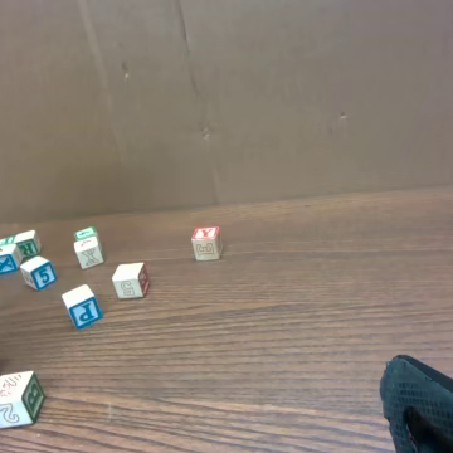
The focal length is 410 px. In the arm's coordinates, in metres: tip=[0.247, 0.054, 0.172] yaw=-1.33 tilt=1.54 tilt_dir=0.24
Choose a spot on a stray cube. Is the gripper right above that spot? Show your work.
Stray cube: pixel (131, 277)
Spot straight below the gripper: below the image
Error right in the image ~ -0.098 m
Error up in the image ~ 0.307 m
Image right, in the arm's axes = (cos(yaw), sin(yaw)) = (cos(-1.33), sin(-1.33)) = (0.238, -0.971)
Image up, in the arm's axes = (-sin(yaw), cos(yaw)) = (0.971, 0.238)
Move = error right * image right + error up * image up = -0.098 * (0.238, -0.971) + 0.307 * (0.971, 0.238) = (0.275, 0.168) m
Goal = tip + move = (0.247, 0.054) + (0.275, 0.168) = (0.522, 0.222) m
Length of the move = sqrt(0.275**2 + 0.168**2) = 0.322 m
Lined up (within 0.02 m)? 0.322 >= 0.02, so no
